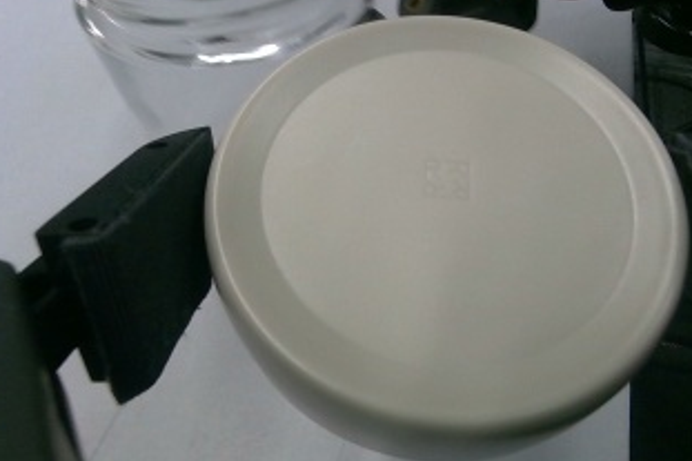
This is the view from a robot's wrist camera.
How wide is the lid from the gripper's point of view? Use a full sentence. The lid measures 8.0 centimetres across.
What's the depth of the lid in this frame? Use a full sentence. Measured from the camera, the lid is 8.3 centimetres away.
